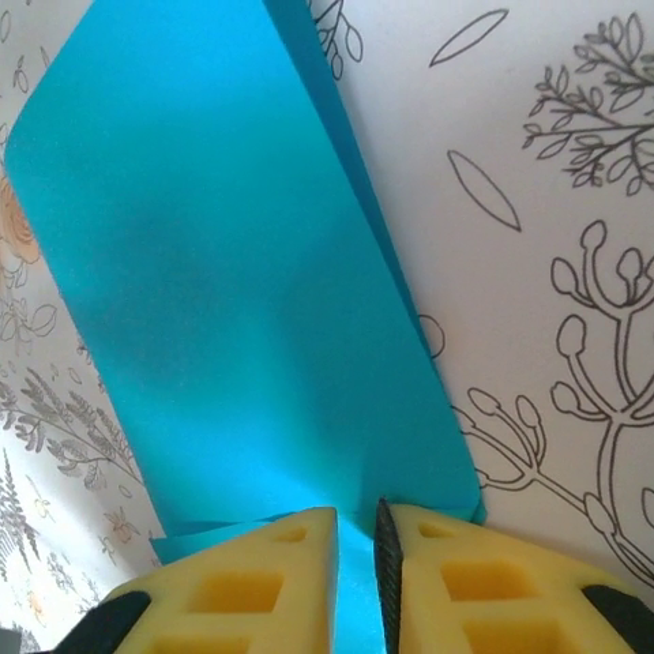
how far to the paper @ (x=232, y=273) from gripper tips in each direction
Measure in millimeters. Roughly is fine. left: 24 mm, up: 39 mm and forward: 25 mm
